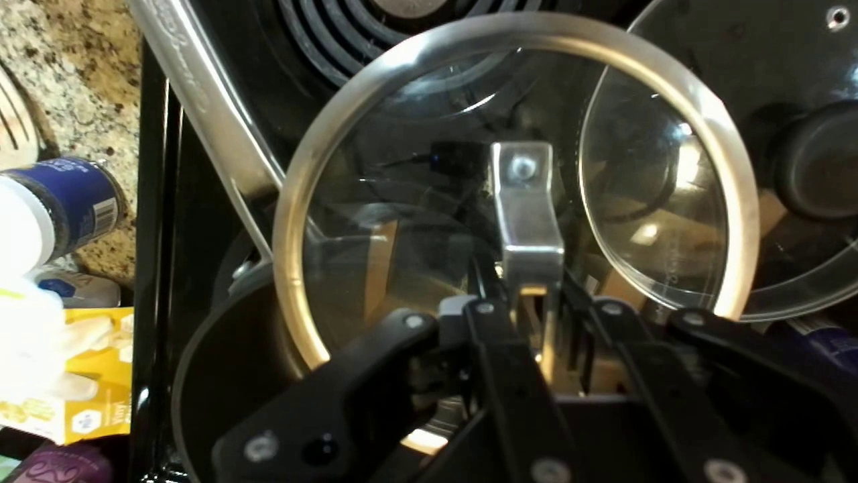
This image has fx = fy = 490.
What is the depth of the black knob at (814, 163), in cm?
21.8
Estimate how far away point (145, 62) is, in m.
0.284
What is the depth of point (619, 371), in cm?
10.5
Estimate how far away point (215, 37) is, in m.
0.188
